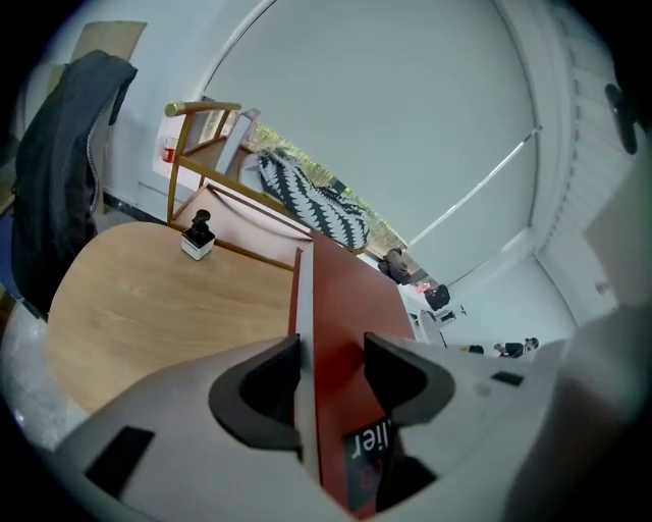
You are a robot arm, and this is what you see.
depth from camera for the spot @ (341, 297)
approximately 0.126 m
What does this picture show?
A gripper's dark jaws are around a red object beside a light wooden table, with a wood-framed chair, a hanging jacket and a large pale window covering in a white room.
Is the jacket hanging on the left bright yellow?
No, the jacket on the left is dark, not bright yellow.
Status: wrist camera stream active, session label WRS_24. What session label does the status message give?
WRS_24
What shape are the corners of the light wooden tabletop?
Rounded
